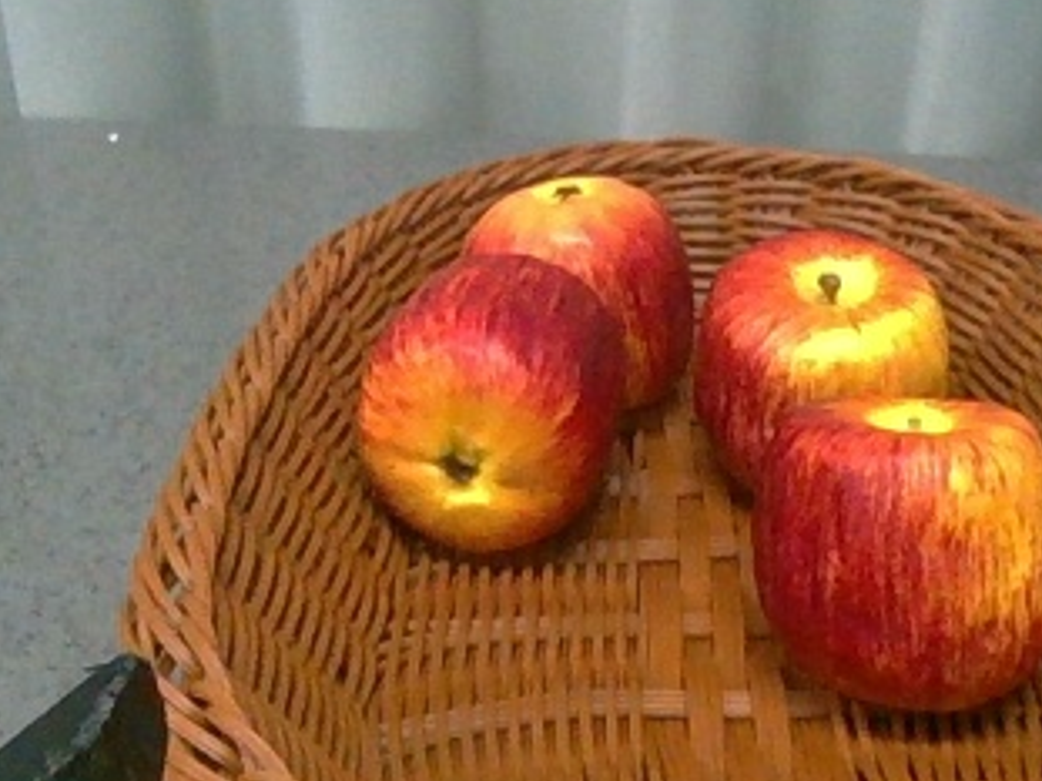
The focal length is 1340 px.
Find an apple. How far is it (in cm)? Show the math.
Position in the image: (490, 383)
Edges: (489, 256), (489, 551)
Span in the image = 551 - 256 = 295 px
Real span: about 7.4 cm
Distance = focal length * real span / span in the image = 1340 * 7.4 / 295 = 33.6 cm
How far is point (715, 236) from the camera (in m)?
0.45
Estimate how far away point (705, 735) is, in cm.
29.1
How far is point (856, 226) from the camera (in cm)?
43.8
